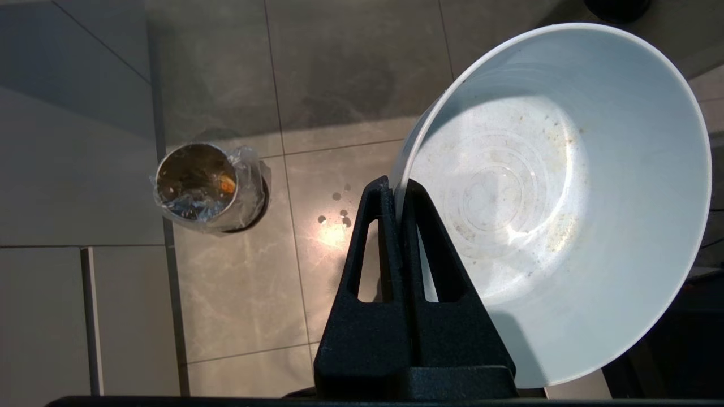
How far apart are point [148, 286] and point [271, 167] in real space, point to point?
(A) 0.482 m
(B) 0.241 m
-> (A)
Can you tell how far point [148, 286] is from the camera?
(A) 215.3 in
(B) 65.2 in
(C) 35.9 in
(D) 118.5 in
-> (C)
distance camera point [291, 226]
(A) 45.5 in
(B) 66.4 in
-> (A)
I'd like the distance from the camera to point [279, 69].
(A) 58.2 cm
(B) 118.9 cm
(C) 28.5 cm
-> (B)
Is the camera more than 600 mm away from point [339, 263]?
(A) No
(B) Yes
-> (B)
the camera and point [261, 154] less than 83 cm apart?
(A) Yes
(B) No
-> (B)
